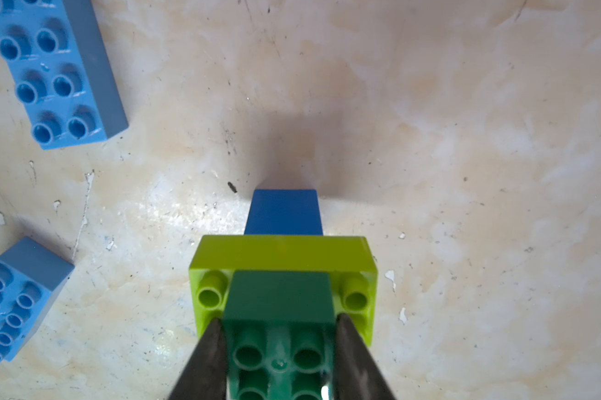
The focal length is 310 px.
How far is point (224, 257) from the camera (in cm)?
9.8
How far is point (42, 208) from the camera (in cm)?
16.8
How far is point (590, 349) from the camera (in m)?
0.180
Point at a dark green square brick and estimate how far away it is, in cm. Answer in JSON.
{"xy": [280, 297], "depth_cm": 8.5}
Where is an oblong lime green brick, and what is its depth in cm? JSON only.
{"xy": [282, 255], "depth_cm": 9.8}
